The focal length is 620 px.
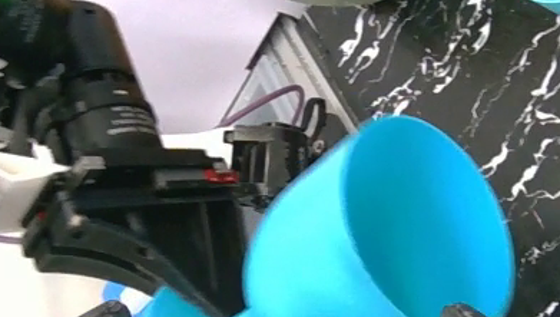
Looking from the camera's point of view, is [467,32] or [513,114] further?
[467,32]

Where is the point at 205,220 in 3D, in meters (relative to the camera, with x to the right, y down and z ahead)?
(-0.040, 0.034, 0.337)

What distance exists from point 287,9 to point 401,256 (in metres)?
0.653

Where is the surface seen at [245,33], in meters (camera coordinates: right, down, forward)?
(-0.044, -0.163, 0.859)

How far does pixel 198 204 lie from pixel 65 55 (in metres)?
0.105

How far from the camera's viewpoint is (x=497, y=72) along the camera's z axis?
21.14 inches

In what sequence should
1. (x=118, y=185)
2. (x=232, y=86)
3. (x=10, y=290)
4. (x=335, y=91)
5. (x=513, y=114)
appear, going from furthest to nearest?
(x=10, y=290) > (x=232, y=86) > (x=335, y=91) > (x=513, y=114) > (x=118, y=185)

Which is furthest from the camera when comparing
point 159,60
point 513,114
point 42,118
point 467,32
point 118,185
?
point 159,60

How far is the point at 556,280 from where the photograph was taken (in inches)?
17.55

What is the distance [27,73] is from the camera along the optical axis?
0.331 m

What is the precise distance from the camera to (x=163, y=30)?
82.2 centimetres

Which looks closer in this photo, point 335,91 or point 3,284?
point 335,91

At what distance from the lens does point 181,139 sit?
24.72 inches

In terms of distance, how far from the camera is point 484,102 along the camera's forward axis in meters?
0.542

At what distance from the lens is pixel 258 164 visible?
0.579m

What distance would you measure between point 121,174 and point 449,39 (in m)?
0.388

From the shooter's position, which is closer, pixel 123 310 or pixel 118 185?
pixel 123 310

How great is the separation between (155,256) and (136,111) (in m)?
0.083

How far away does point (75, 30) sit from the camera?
350mm

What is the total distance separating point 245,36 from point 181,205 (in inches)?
22.13

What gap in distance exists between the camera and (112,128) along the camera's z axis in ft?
1.088

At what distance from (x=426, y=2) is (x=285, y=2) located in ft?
0.842

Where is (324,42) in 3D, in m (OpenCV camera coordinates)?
(0.055, -0.137, 0.769)
